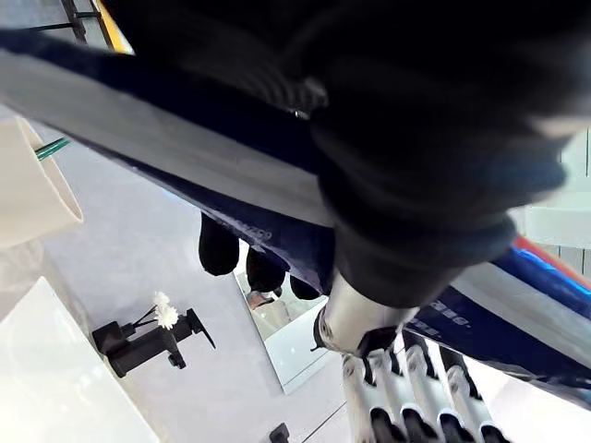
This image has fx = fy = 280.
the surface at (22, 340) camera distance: 14.1 in
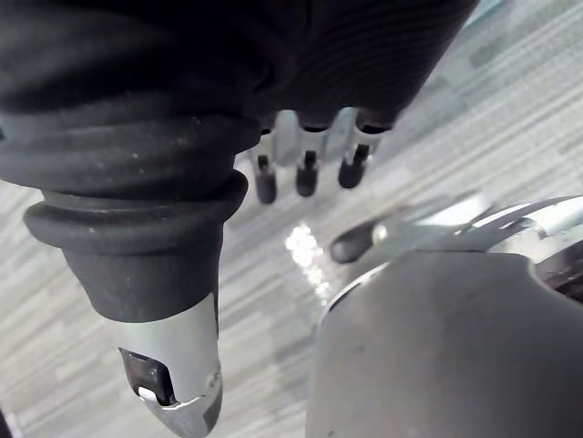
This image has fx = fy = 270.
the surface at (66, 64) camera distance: 1.4 in
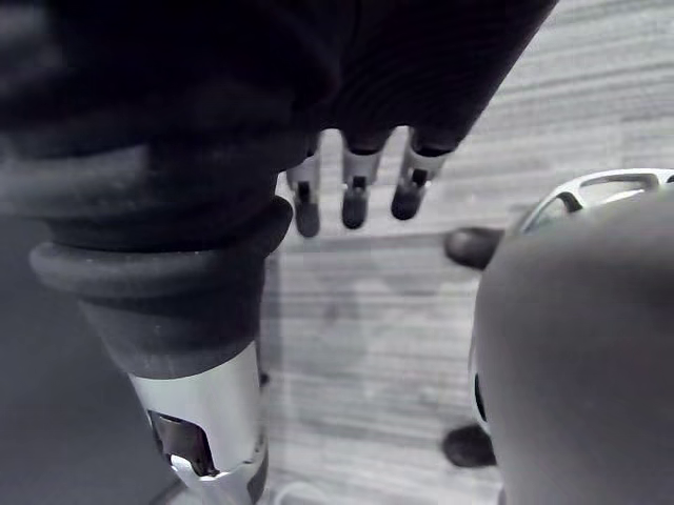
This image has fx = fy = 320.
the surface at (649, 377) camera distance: 4.8 in
